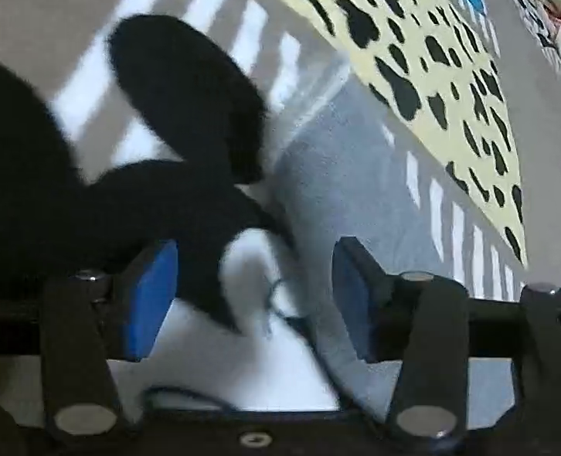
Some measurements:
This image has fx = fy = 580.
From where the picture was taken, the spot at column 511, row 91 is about 538 millimetres away.
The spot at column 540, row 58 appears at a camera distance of 764 millimetres.
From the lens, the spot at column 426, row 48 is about 386 millimetres away.
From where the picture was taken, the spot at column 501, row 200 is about 387 millimetres away.
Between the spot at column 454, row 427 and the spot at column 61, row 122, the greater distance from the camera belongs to the spot at column 61, row 122.
